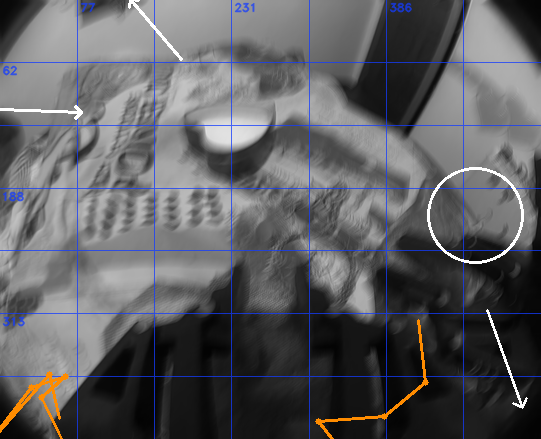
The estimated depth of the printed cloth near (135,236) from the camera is five inches.
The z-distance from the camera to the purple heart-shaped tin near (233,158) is seven inches.
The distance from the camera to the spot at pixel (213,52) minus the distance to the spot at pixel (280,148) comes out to twelve inches.
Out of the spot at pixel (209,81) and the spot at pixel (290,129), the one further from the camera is the spot at pixel (209,81).
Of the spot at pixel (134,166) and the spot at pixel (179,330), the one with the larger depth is the spot at pixel (134,166).
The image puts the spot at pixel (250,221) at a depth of six inches.
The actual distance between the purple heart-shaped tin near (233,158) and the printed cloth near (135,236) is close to four inches.
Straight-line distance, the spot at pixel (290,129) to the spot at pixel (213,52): twenty-two inches.
